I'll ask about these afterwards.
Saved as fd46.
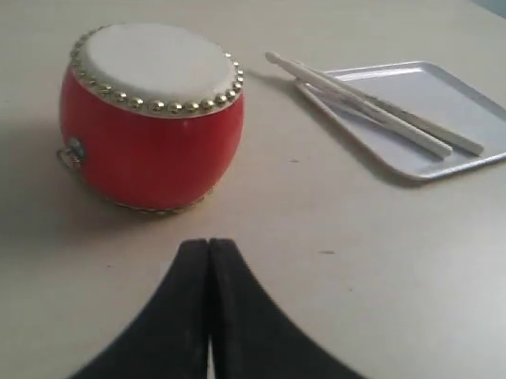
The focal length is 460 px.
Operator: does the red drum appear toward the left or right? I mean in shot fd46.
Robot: Left.
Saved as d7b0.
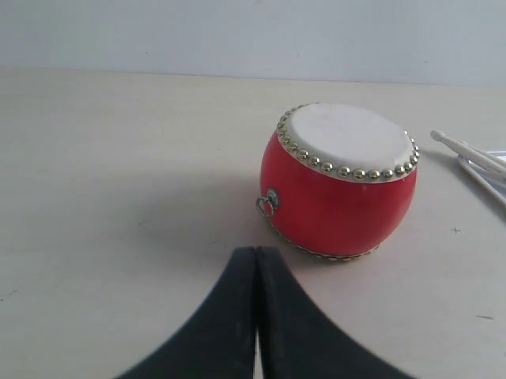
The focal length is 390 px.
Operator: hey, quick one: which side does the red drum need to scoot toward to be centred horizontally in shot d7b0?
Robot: Left.
